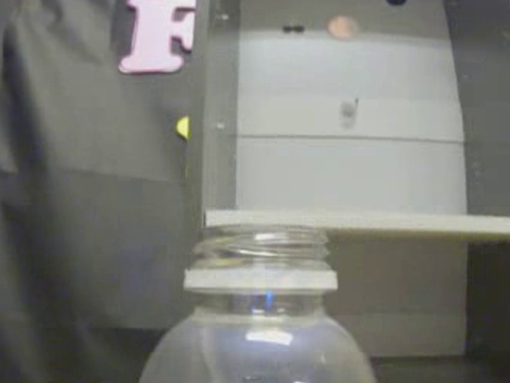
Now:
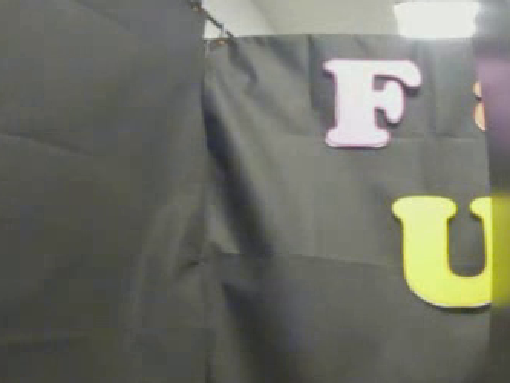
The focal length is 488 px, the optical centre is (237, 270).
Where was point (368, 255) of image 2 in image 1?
[147, 171]
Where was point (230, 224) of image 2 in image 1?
[13, 145]
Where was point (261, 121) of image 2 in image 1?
[56, 52]
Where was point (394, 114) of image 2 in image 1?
[188, 41]
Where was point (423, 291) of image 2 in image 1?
hidden
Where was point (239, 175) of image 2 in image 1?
[28, 101]
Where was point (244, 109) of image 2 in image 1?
[42, 42]
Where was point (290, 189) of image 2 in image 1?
[75, 111]
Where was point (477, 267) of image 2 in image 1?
hidden
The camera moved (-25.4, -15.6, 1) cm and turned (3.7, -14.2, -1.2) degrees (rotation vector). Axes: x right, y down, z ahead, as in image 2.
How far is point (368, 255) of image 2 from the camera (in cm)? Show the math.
Same point in image 1: (147, 171)
Lens distortion: too large to triangulate
Depth by eye ≈ 121.9 cm
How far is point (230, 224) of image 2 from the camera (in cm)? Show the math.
Same point in image 1: (13, 145)
Lens distortion: too large to triangulate
Depth by eye ≈ 128.5 cm
